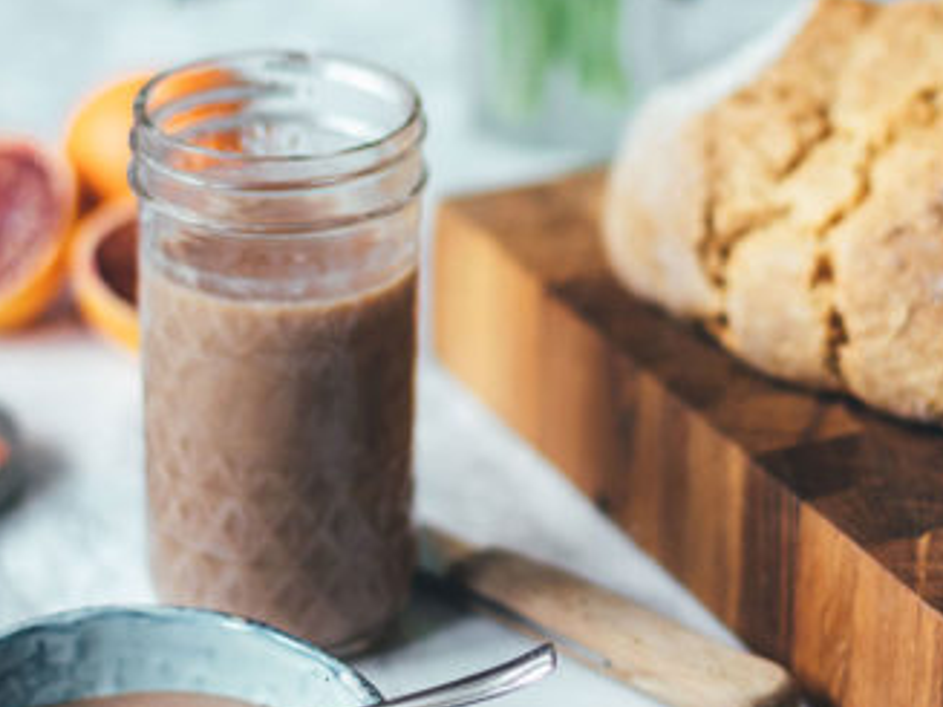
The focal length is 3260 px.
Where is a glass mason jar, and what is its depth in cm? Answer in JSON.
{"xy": [281, 336], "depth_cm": 75.0}
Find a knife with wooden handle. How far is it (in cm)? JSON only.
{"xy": [615, 636], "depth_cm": 76.7}
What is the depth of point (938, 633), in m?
0.709
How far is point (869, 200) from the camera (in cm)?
79.7
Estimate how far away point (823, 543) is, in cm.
74.7
